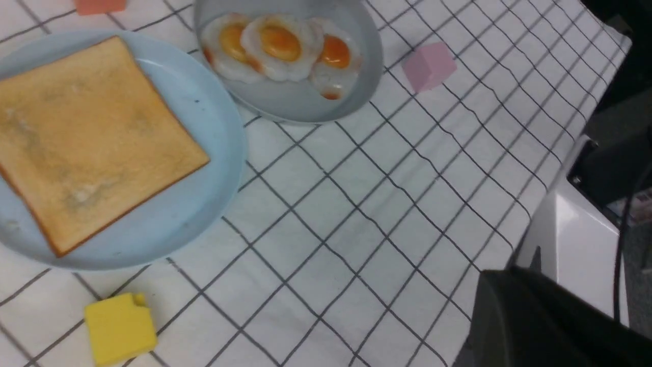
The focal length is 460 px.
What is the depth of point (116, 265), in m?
0.31
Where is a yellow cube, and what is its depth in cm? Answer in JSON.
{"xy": [118, 317], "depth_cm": 27.6}
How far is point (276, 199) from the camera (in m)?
0.38
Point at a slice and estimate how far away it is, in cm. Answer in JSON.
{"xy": [98, 147], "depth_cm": 31.6}
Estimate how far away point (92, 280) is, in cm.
30.7
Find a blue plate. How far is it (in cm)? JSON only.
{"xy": [168, 220], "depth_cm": 34.0}
